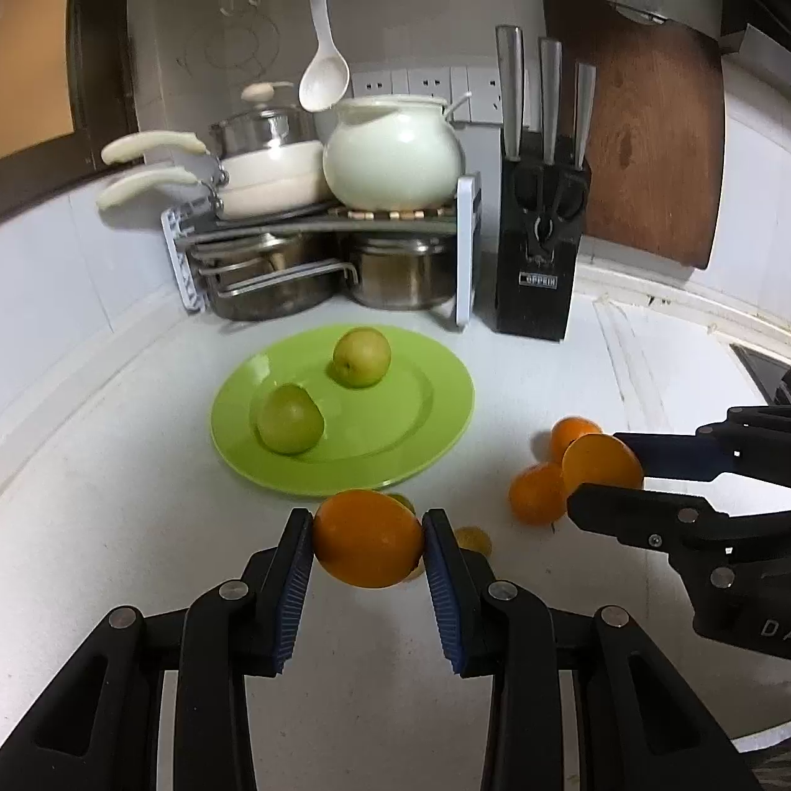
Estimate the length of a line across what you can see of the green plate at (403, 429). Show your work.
True span: about 21.7 cm
Opposite edges: (209, 431), (473, 387)
Span in pixels = sqrt((473 - 209)^2 + (431 - 387)^2) = 268 px
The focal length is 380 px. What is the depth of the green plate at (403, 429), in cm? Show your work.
Distance from the camera = focal length * true span / span in pixels = 380 * 21.7 / 268 = 30.8 cm
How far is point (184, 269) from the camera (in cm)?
46.9
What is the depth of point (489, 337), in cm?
40.2
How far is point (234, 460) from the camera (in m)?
0.26
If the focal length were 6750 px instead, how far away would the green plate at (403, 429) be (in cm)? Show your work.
Distance from the camera = focal length * true span / span in pixels = 6750 * 21.7 / 268 = 546.5 cm
